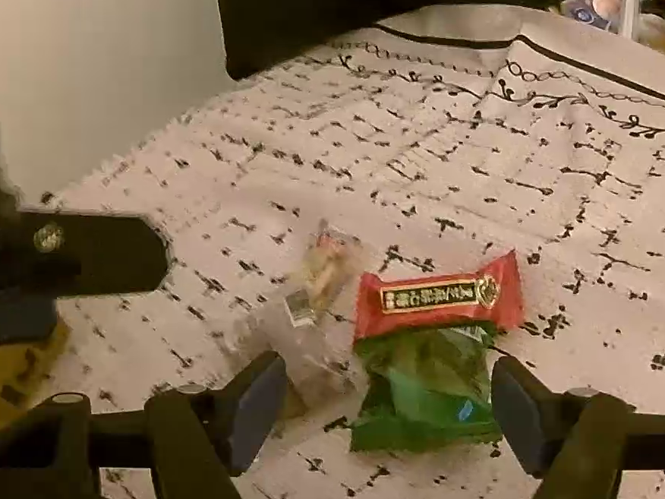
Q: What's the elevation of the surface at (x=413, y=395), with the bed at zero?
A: About 0.023 m
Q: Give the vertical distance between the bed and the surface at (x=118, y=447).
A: About 0.111 m
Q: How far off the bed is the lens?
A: About 0.176 m
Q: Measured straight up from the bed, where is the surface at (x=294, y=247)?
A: About 0.000 m
